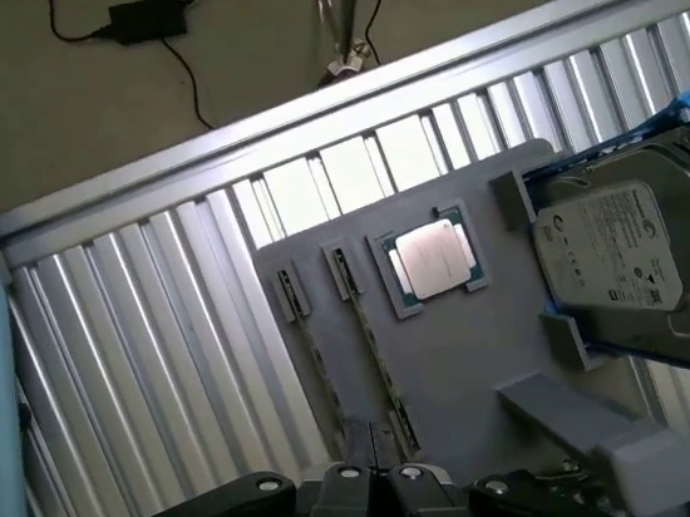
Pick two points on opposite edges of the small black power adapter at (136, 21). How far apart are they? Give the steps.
Real size: about 17.9 cm
Edges: (107, 27), (184, 12)
Size in the image = sqrt((184 - 107)^2 + (27 - 12)^2) = 78 px
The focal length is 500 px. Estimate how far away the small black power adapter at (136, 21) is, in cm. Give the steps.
Depth = focal length * real size / size in the image = 500 * 17.9 / 78 = 114.7 cm
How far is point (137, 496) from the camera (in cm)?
33.3
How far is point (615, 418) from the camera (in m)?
0.218
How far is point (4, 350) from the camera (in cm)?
28.7
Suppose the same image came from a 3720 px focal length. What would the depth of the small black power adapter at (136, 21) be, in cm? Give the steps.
Depth = focal length * real size / size in the image = 3720 * 17.9 / 78 = 853.7 cm
